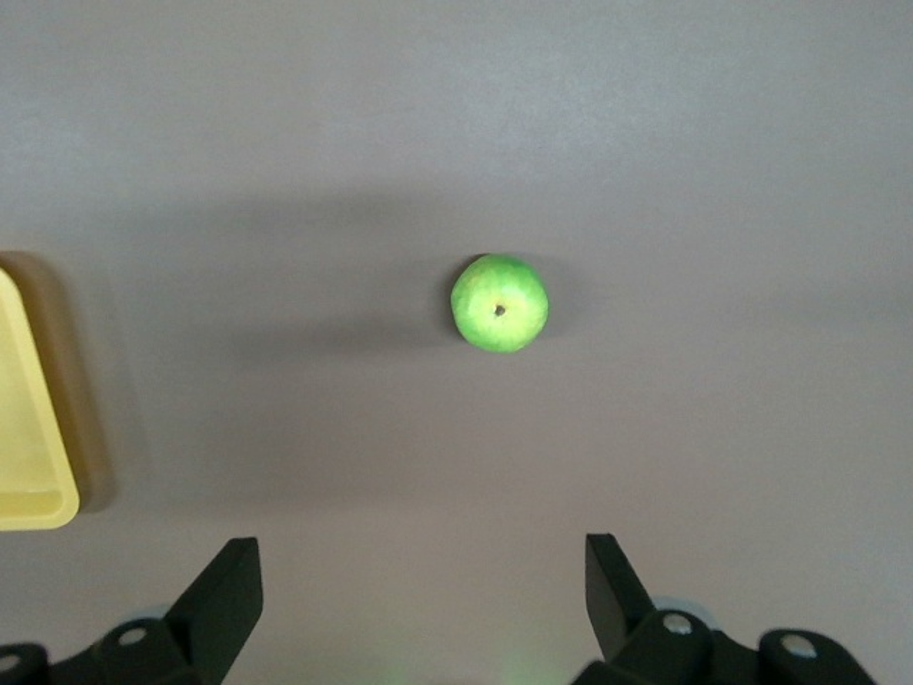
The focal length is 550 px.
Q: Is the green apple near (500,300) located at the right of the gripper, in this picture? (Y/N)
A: Y
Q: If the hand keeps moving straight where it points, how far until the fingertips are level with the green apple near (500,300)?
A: 26.8 centimetres.
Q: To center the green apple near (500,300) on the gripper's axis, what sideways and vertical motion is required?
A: Right by 4.4 centimetres, then up by 6.3 centimetres.
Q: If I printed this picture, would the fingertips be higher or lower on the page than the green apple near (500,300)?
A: Lower.
